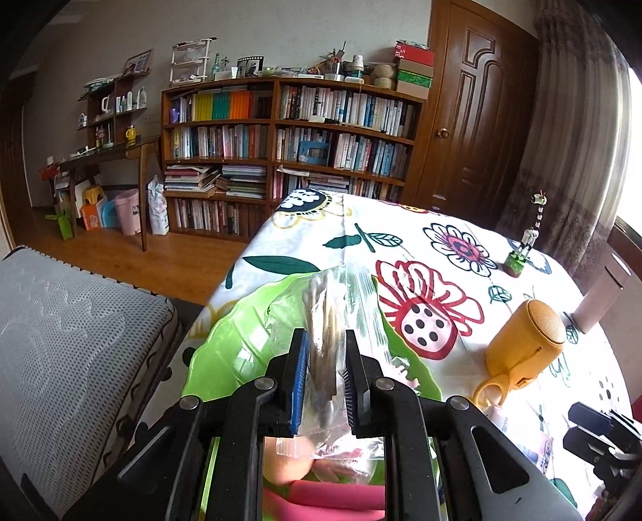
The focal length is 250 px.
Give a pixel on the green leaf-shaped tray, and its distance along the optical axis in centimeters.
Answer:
(224, 340), 16.6 centimeters

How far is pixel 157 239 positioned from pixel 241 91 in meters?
1.188

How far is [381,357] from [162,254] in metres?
1.707

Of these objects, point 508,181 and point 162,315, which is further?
point 508,181

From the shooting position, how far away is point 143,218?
131.8 centimetres

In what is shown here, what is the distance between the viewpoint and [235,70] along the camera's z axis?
1042mm

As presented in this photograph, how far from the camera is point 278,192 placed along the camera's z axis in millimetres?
1436

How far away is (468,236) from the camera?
44.0 centimetres

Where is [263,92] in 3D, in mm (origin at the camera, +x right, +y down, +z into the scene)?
(-333, -1024, 1112)

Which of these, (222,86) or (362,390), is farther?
(222,86)

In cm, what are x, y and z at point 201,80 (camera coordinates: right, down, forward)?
(-74.1, -117.8, 103.8)

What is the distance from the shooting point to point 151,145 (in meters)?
1.169

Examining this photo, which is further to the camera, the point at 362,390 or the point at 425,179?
the point at 425,179

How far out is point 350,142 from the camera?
124.3 cm

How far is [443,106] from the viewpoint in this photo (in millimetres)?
1147

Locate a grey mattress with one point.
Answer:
[60,340]

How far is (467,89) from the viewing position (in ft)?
3.423

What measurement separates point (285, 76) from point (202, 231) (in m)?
1.187

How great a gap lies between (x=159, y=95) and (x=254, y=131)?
0.956 m
